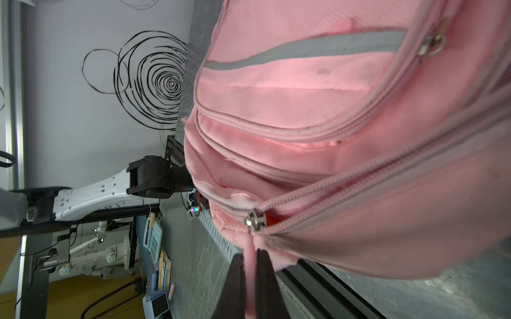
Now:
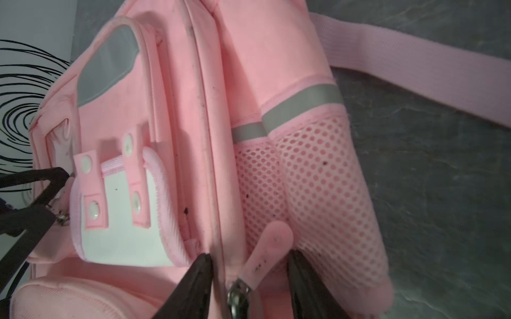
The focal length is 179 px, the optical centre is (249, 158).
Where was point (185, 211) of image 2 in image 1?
out of view
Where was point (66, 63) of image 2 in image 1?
[185, 44]
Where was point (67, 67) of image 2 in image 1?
[185, 46]
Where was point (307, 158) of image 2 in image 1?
out of view
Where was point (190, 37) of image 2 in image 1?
out of view
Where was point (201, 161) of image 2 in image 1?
out of view
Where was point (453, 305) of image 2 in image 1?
out of view
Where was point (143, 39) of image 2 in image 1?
out of view
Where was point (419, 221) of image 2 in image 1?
out of view
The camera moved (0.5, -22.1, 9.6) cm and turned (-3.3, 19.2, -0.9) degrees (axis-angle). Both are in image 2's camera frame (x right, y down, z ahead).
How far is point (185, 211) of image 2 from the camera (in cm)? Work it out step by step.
In image 1: out of view, so can't triangulate
Depth by eye ≈ 9.8 cm
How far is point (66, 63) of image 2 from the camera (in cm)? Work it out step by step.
In image 1: (185, 44)
Lens distortion: small, but non-square pixels can throw off triangulation
Depth by eye ≈ 42.3 cm
